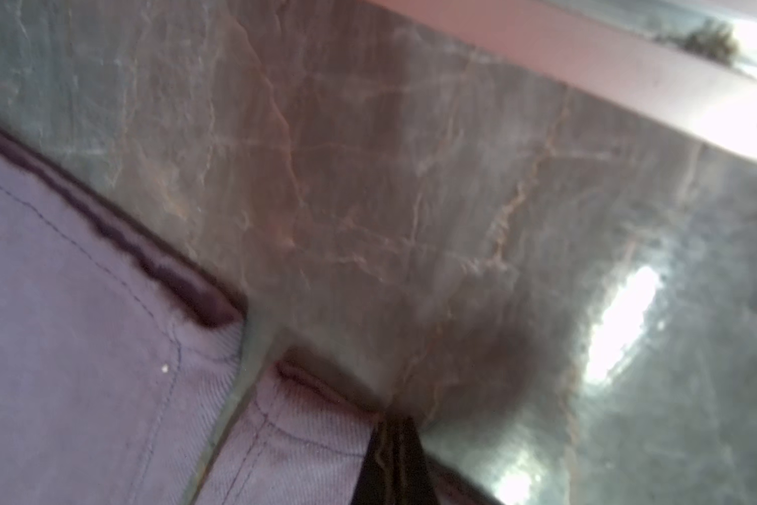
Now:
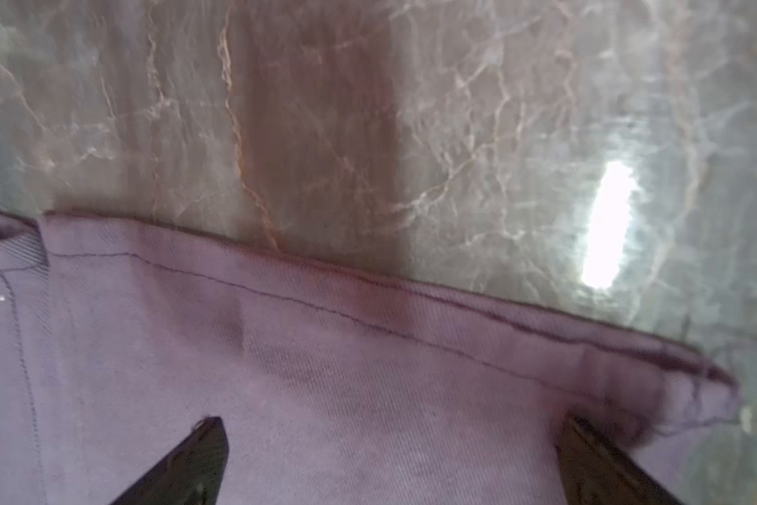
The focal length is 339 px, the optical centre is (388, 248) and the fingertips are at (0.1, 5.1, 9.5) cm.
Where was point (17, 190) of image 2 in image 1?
[224, 245]
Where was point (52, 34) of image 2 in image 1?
[373, 110]
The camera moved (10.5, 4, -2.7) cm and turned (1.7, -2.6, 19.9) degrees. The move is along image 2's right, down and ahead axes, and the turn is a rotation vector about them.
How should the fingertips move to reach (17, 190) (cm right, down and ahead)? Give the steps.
In image 1: (224, 245)
Lens distortion: small
Without the rotation = (224, 245) rotated by (-1.7, 2.6, -19.9) degrees = (252, 307)
Disparity in x = 252 - 17 = 235 px
Pixels from centre = 252 - 388 = -136 px
Depth = (focal length * move right - pixels from centre * move ahead) / disparity = (339 * 10.5 - (-136) * (-2.7)) / 235 = (3559.5 - 367.2) / 235 = 3192.3 / 235 = 13.6 cm
Right of the camera = (x - centre x) * depth / focal length = (17 - 388) * 13.6 / 339 = -14.9 cm
Down from the camera = (y - centre y) * depth / focal length = (190 - 248) * 13.6 / 339 = -2.3 cm
Offset = (right, down, depth) - fingertips = (-14.9, -2.3, 13.6) - (0.1, 5.1, 9.5) = (-15.0, -7.4, 4.1) cm
Between the fingers? no
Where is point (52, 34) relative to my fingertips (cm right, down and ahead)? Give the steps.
In image 1: (373, 110)
Lens distortion: small
Without the rotation = (373, 110) rotated by (-1.7, 2.6, -19.9) degrees = (345, 132)
Disparity in x = 345 - 52 = 293 px
Pixels from centre = 345 - 388 = -43 px
Depth = (focal length * move right - pixels from centre * move ahead) / disparity = (339 * 10.5 - (-43) * (-2.7)) / 293 = (3559.5 - 116.1) / 293 = 3443.4 / 293 = 11.8 cm
Right of the camera: about -11.8 cm
Down from the camera: about -7.0 cm
Offset = (right, down, depth) - fingertips = (-11.8, -7.0, 11.8) - (0.1, 5.1, 9.5) = (-11.9, -12.1, 2.3) cm
Between the fingers? no
